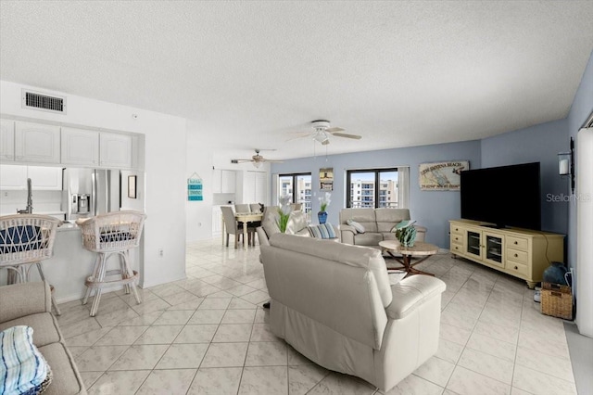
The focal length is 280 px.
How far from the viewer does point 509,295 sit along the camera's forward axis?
3.64 m

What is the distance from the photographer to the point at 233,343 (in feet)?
8.04

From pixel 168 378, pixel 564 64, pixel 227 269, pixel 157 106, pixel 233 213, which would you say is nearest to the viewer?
pixel 168 378

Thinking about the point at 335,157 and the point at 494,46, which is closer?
the point at 494,46

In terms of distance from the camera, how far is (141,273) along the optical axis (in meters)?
3.86

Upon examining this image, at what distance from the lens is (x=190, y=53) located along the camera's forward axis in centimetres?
226

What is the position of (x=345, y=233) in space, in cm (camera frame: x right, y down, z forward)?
(94, 69, 540)

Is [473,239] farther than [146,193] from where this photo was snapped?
Yes

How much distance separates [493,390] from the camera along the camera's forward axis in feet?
6.20

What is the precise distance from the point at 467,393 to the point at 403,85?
8.75ft

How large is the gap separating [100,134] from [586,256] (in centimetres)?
548

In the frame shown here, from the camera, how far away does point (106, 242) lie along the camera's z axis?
3105mm

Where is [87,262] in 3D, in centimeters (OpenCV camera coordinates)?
(-262, 82, 352)

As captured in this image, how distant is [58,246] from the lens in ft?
10.8

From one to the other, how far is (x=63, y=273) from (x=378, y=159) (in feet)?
21.6

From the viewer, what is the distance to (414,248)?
13.8ft

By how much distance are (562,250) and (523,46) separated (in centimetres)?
325

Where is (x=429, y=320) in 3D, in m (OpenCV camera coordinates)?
(0.98, 0.91, 2.07)

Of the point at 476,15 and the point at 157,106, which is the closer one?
the point at 476,15

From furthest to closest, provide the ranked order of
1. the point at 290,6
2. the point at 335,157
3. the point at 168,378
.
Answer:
the point at 335,157
the point at 168,378
the point at 290,6

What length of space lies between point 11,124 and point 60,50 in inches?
56.1

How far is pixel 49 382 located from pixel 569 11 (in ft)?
10.8

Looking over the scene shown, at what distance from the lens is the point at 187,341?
2.48m
